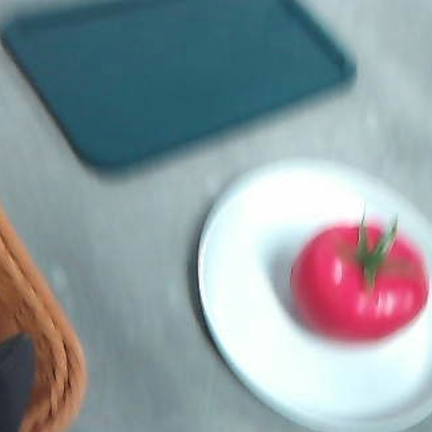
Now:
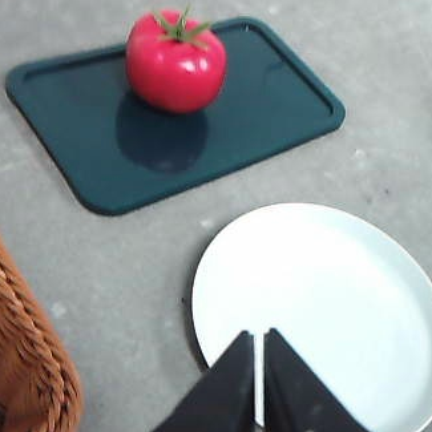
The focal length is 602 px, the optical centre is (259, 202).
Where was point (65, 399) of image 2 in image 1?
[68, 372]
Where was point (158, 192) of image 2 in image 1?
[162, 152]
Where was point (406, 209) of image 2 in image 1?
[418, 173]
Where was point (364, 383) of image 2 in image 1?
[374, 353]
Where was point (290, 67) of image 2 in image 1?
[299, 20]
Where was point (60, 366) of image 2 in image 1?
[62, 336]
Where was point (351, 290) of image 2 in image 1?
hidden
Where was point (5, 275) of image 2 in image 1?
[3, 242]
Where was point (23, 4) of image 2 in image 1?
out of view
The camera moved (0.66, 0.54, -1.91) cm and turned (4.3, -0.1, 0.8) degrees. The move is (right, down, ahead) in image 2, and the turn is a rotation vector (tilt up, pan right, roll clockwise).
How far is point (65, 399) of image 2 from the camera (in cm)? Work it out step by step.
Same point in image 1: (68, 372)
Lens distortion: small
Without the rotation = (68, 372) rotated by (-4.3, 0.1, -0.8) degrees = (67, 425)
Shift in y = 425 - 399 = 26 px
Pixels from centre = 425 - 202 = 223 px
Depth = (focal length · move down - pixels from centre · move ahead) / shift = (602 · 0.54 - 223 · (-1.91)) / 26 = (325.08 - (-425.93)) / 26 = 751.01 / 26 = 28.9 cm
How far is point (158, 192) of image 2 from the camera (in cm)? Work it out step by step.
Same point in image 1: (162, 152)
Lens distortion: small
Without the rotation = (162, 152) rotated by (-4.3, 0.1, -0.8) degrees = (163, 199)
Shift in y = 199 - 192 = 7 px, too small to triangulate
Depth ≈ 46.2 cm
